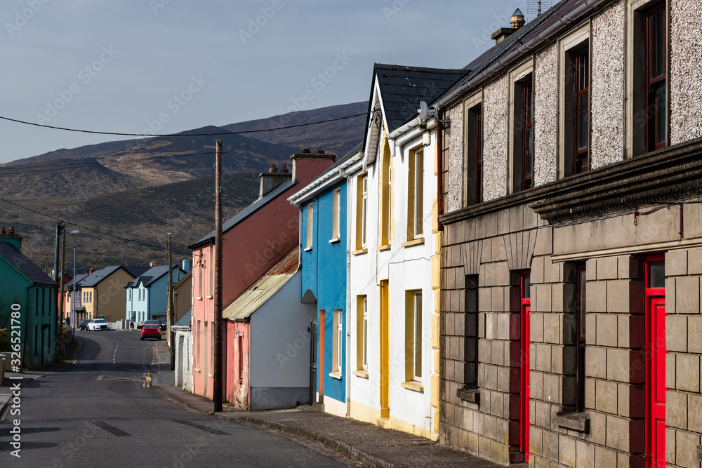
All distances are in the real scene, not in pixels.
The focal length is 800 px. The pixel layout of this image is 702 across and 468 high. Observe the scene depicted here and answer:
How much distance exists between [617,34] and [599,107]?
78 centimetres

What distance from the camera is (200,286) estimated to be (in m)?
34.3

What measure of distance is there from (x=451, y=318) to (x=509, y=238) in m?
2.44

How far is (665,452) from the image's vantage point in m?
7.38

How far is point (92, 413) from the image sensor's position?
21.7 metres

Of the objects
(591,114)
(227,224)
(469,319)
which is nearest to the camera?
(591,114)

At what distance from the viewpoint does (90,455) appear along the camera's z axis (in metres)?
12.4

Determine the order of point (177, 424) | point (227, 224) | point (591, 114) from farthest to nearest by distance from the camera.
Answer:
point (227, 224) → point (177, 424) → point (591, 114)

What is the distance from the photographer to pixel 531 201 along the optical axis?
33.1 ft

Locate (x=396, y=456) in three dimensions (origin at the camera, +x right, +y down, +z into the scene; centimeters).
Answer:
(66, 319, 1148)

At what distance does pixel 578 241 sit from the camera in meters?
9.06

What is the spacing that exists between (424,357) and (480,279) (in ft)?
8.84

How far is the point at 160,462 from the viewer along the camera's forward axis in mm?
11727

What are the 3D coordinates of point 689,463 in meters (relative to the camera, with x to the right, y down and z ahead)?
(2.95, 2.00, 7.00)

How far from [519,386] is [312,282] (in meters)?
13.0

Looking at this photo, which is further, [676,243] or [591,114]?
[591,114]

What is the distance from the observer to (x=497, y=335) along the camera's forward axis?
37.2ft

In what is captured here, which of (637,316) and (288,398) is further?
(288,398)

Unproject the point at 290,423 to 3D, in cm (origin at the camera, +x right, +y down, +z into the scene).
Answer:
(-131, 412, 1745)

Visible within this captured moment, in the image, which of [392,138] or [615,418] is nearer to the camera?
[615,418]

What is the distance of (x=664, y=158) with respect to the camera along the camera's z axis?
23.8ft

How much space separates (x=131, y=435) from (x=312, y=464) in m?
5.60

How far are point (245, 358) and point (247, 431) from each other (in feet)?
26.1
